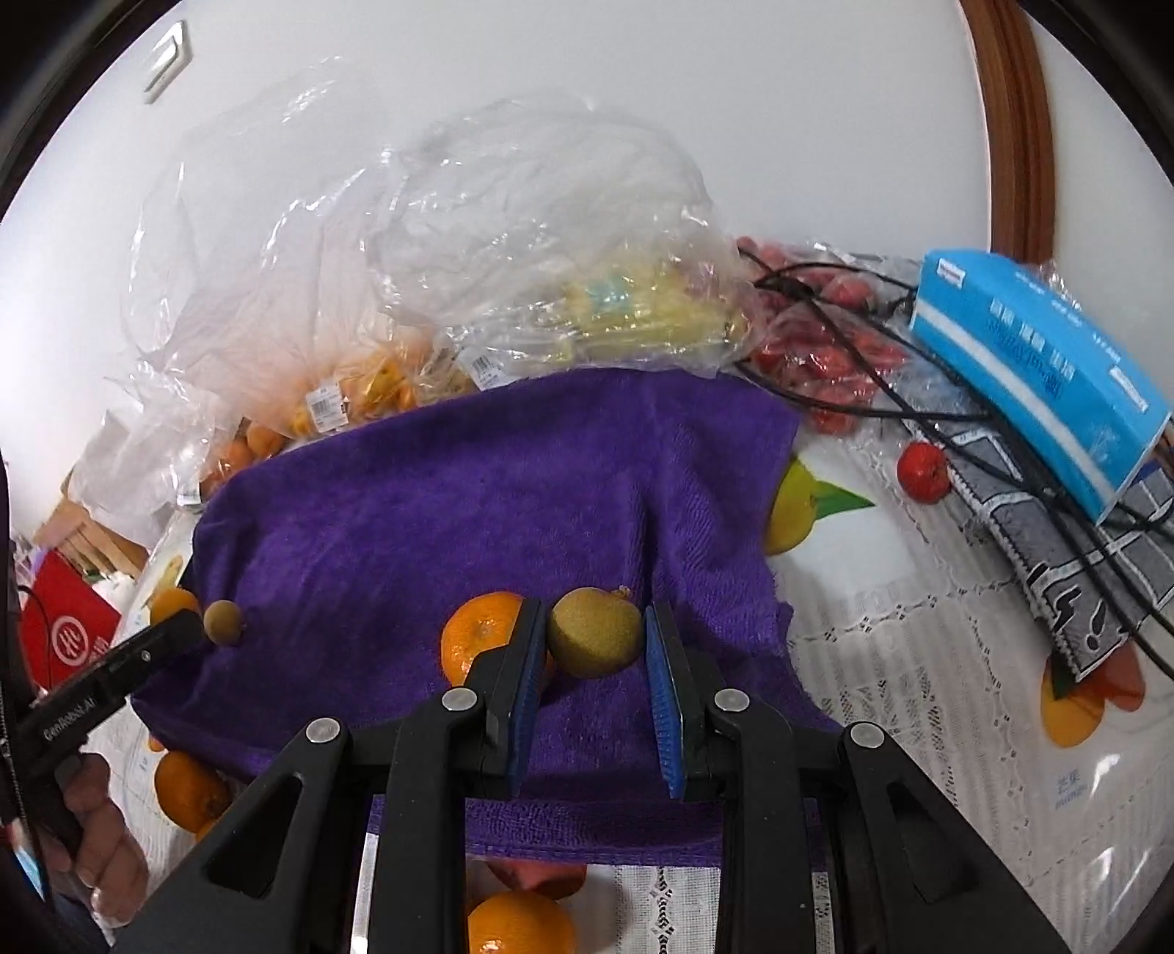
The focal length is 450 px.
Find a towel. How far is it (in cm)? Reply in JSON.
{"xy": [455, 514], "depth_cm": 22.6}
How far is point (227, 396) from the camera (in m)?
0.24
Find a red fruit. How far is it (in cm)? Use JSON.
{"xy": [924, 470], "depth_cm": 15.7}
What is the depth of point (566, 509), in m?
0.21
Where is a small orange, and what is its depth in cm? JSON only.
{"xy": [477, 638], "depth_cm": 13.7}
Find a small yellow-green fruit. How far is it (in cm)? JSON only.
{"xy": [593, 632], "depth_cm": 10.7}
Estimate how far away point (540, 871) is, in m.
0.11
